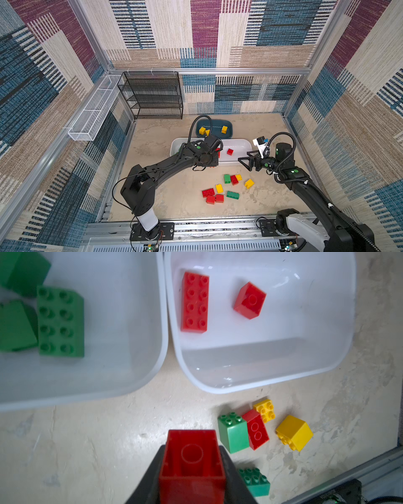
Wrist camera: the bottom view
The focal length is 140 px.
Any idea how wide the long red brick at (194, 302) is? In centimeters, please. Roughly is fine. My estimate is 3 centimeters.
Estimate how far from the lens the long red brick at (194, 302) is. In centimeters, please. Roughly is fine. Around 18 centimeters.
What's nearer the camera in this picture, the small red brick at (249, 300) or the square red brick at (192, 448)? Closer: the square red brick
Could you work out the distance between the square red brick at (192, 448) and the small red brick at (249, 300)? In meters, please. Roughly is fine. About 0.19 meters.
